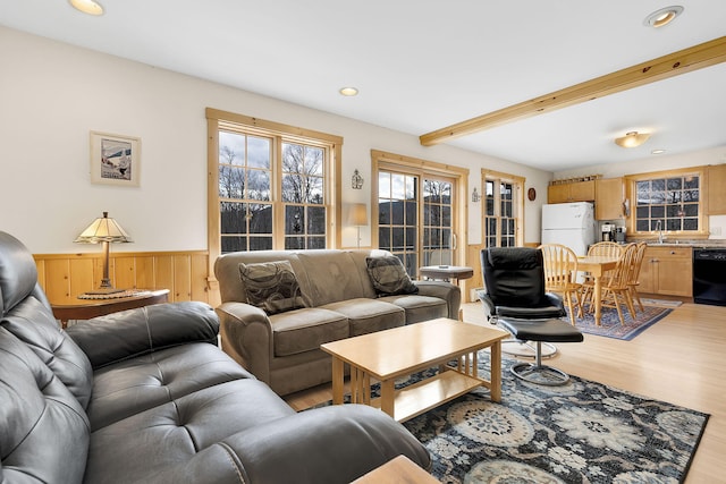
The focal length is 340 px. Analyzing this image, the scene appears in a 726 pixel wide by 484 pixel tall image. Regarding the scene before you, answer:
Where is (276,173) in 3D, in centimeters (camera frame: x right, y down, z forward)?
(-92, -72, 363)

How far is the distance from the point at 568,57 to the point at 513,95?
74 cm

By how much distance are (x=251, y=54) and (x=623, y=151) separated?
5.85 metres

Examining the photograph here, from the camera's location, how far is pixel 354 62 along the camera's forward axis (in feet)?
9.20

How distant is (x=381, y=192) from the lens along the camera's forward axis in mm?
4637

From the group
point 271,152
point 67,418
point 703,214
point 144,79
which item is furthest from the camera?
point 703,214

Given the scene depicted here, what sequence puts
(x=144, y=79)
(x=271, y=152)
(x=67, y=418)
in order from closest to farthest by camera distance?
(x=67, y=418)
(x=144, y=79)
(x=271, y=152)

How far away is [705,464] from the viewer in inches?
61.9

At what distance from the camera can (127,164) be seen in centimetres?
276

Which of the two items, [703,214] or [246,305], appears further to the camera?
[703,214]

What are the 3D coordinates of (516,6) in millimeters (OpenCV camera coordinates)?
(945, -1451, 2107)

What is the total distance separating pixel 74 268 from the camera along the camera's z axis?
8.41 ft

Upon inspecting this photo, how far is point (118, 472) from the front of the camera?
0.83 metres

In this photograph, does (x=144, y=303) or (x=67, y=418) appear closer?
(x=67, y=418)

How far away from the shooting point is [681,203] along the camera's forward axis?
593cm

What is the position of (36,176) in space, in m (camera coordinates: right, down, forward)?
(-2.31, -0.47, 2.43)

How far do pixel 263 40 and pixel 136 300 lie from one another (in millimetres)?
2011

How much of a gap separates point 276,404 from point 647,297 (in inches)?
276

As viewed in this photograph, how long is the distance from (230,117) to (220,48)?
0.73 meters

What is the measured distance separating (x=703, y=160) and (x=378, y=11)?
6415 mm

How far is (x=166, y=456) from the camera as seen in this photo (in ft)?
2.90

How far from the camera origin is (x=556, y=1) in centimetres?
206

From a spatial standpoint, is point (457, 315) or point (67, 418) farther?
point (457, 315)
